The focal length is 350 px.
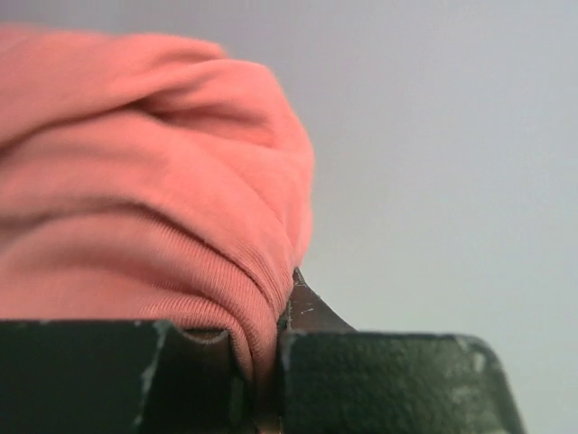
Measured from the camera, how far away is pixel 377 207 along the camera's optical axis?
0.342 meters

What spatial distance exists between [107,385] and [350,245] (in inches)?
14.30

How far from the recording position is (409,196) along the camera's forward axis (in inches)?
12.68

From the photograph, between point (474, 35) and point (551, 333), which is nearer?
point (474, 35)

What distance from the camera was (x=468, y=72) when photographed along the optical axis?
246mm

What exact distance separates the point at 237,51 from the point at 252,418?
11.61 inches

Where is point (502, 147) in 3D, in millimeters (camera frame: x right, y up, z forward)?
(164, 54, 267)

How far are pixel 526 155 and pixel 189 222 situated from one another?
0.898ft

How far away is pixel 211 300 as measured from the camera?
0.276 feet

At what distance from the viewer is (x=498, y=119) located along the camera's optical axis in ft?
0.843

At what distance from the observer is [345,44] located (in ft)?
0.872

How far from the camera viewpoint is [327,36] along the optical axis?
26.7cm

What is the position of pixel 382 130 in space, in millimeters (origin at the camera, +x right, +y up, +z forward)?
(79, 74, 295)

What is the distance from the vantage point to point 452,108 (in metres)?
0.264

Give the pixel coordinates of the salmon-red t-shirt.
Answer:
[135,180]

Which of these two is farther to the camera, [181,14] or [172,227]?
[181,14]

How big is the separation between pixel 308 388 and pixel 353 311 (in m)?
0.438

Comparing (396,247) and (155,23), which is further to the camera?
(396,247)
